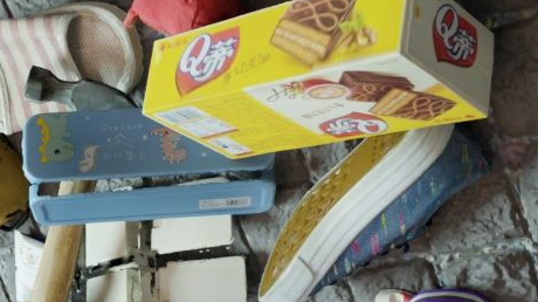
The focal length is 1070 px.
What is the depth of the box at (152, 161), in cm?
90.6
